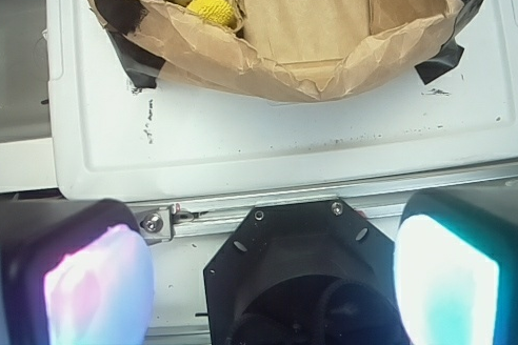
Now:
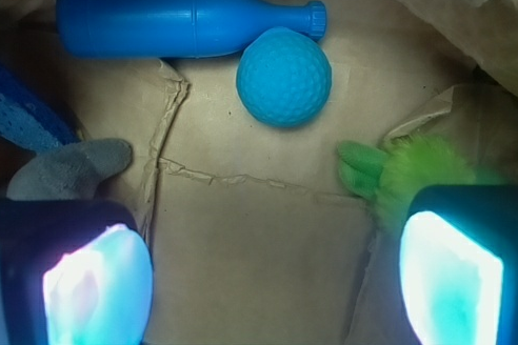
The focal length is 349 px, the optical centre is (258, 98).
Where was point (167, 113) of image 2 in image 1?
out of view
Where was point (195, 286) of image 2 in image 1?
[273, 20]
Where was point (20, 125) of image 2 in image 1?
out of view
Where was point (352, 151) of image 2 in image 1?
out of view
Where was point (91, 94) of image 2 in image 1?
out of view
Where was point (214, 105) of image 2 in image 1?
out of view
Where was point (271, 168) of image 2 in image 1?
out of view
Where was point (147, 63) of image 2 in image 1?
out of view
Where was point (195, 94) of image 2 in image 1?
out of view
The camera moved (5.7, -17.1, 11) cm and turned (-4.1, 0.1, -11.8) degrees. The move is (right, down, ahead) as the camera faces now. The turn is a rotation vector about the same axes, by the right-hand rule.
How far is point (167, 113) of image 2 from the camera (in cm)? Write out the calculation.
Match in image 1: out of view, so can't triangulate
Estimated depth ≈ 16.6 cm
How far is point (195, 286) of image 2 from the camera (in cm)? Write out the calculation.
Match in image 1: (273, 20)
Lens distortion: small
Corrected for the turn = (273, 20) rotated by (4.1, -0.1, 11.8) degrees = (291, -2)
Disparity in y = -2 − 286 = -288 px
Pixels from centre = -2 − 98 = -100 px
Depth = (focal length × move down − pixels from centre × move ahead) ÷ disparity = (349 × (-17.1) − (-100) × 11) ÷ (-288) = (-5967.9 − (-1100)) ÷ (-288) = -4867.9 ÷ (-288) = 16.9 cm
